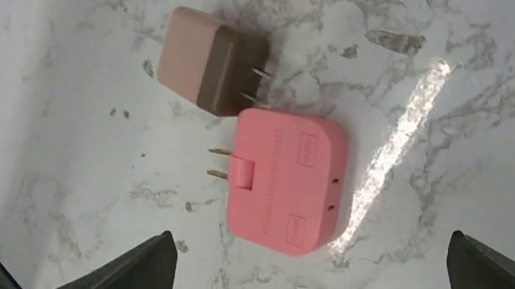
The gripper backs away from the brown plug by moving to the right.
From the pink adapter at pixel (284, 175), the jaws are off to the right as seen in the photo.
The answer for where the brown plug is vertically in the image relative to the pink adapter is up.
